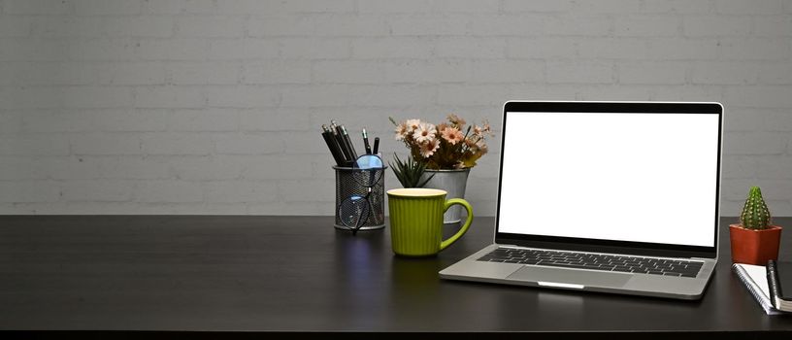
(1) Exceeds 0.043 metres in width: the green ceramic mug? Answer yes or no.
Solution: Yes
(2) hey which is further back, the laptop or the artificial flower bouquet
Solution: The artificial flower bouquet
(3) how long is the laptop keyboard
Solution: 0.27 metres
